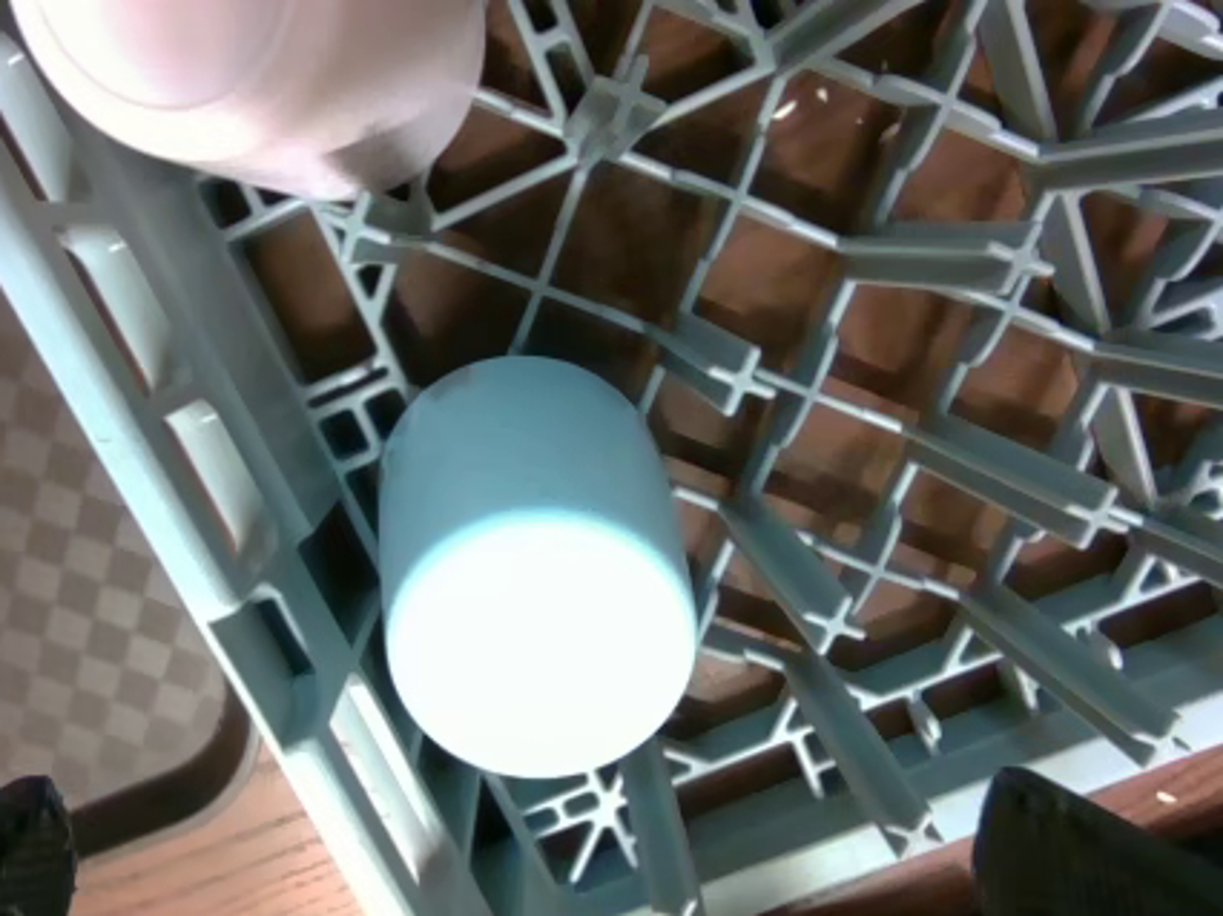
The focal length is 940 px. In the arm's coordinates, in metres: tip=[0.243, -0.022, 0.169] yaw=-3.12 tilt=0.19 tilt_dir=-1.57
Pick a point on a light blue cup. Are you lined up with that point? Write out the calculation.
Light blue cup: pixel (541, 613)
Going straight down, the gripper lands at: (502, 608)
Gap right in the image ≈ 0.007 m
Gap up in the image ≈ -0.001 m
Image right, in the arm's axes = (cos(yaw), sin(yaw)) = (cos(-3.12), sin(-3.12)) = (-1.000, -0.022)
Image up, in the arm's axes = (-sin(yaw), cos(yaw)) = (0.022, -1.000)
Move = gap right × image right + gap up × image up = 0.007 × (-1.000, -0.022) + (-0.001) × (0.022, -1.000) = (-0.007, 0.001) m
New position = tip + move = (0.243, -0.022) + (-0.007, 0.001) = (0.236, -0.021) m
Length of the move = √((-0.007)² + 0.001²) = 0.007 m
Lined up (within 0.02 m)? 0.007 < 0.02, so yes
